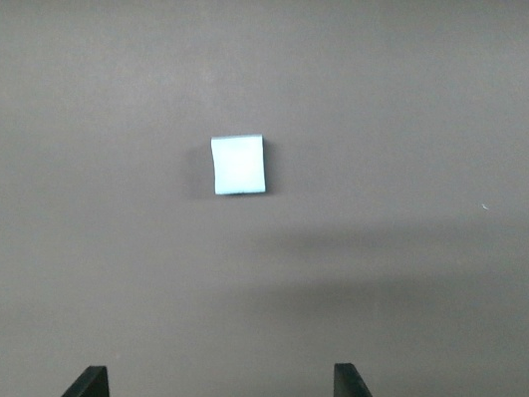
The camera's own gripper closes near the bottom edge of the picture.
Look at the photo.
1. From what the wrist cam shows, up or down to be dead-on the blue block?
up
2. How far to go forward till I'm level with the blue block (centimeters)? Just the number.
29.2
